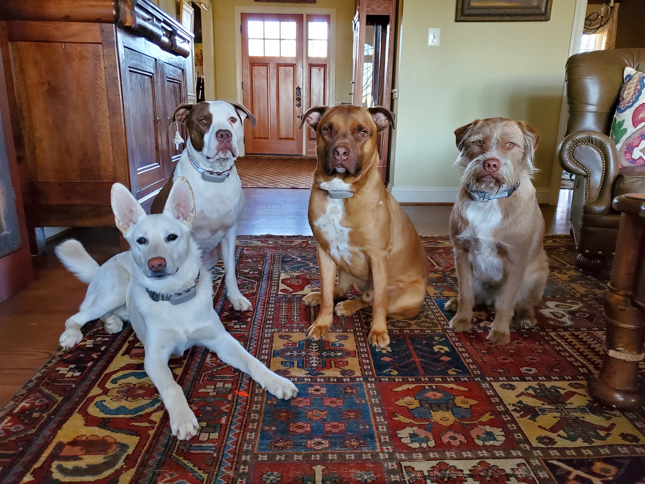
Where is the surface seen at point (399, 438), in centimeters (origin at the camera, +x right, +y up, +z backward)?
(24, -62, -140)

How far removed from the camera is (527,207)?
2.00 m

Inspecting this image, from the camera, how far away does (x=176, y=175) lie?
95.0 inches

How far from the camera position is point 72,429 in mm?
1410

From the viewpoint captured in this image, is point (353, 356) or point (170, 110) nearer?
point (353, 356)

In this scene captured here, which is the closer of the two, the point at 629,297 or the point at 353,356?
the point at 629,297

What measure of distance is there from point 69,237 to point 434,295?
2951mm

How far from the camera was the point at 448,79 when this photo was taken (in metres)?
4.91

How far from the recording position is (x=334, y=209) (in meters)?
1.97

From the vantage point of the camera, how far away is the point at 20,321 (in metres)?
2.16

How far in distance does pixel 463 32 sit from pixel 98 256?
4254mm

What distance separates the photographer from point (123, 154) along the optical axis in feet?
9.77

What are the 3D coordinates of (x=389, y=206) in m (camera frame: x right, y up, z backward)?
(0.32, 0.17, -2.11)

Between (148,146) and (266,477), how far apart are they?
2831 millimetres

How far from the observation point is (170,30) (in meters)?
3.81

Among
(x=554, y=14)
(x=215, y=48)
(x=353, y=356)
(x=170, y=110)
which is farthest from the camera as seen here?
(x=215, y=48)

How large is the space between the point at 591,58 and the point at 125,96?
11.2ft

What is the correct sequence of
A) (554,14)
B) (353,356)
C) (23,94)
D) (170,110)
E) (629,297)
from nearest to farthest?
1. (629,297)
2. (353,356)
3. (23,94)
4. (170,110)
5. (554,14)

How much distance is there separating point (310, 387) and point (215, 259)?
4.74 feet

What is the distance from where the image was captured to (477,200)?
2.04 metres

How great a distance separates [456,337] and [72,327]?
1.75m

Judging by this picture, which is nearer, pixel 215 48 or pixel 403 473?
pixel 403 473

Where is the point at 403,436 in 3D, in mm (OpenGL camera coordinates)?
(257, -616, -1403)
